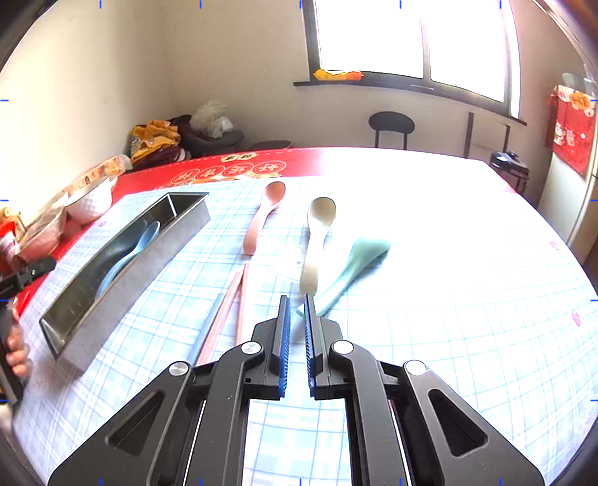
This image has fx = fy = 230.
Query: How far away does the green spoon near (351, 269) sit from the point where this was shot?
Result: 21.1cm
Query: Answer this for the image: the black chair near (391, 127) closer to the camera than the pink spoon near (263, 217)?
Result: no
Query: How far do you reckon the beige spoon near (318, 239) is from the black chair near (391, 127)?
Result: 110.8cm
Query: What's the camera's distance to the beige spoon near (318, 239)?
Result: 23.1cm
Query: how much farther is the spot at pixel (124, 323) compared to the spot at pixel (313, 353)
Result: 10.7cm
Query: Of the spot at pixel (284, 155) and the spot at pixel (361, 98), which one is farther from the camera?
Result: the spot at pixel (361, 98)
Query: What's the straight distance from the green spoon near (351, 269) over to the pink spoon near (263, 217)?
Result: 12.5cm
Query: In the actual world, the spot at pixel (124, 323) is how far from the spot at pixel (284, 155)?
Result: 48.5cm
